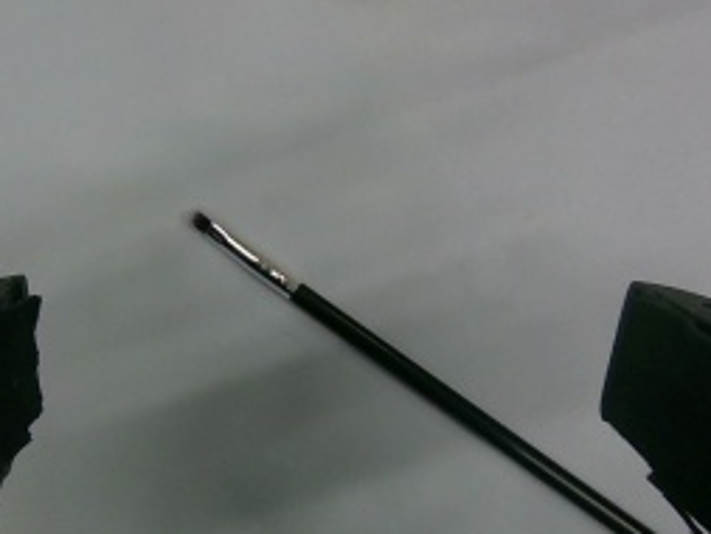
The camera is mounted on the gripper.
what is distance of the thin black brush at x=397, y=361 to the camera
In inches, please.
6.4 in.
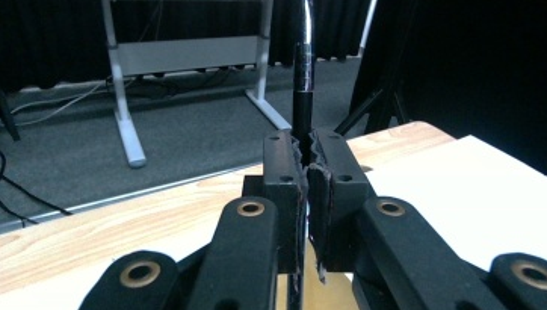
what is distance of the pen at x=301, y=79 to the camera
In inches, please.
4.2 in.
